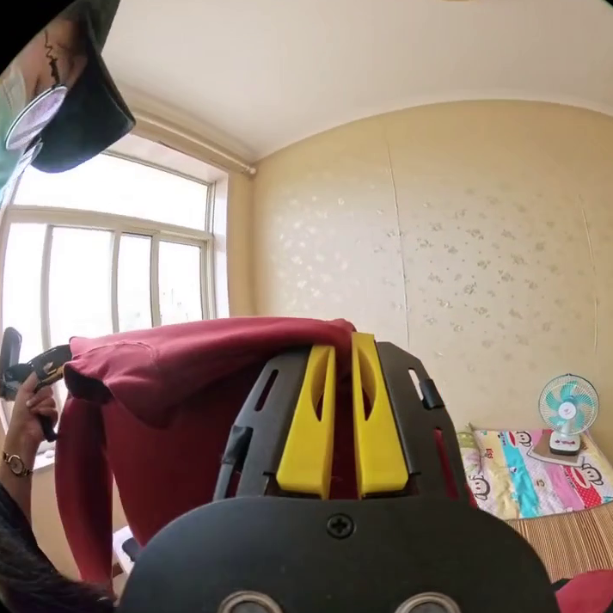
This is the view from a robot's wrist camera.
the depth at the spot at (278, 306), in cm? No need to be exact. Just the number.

222

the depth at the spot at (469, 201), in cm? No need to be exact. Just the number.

128

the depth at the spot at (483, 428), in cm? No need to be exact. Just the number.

121

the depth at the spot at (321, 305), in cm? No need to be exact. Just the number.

195

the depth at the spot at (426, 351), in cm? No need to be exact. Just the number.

148

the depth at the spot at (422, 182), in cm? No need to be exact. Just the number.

146

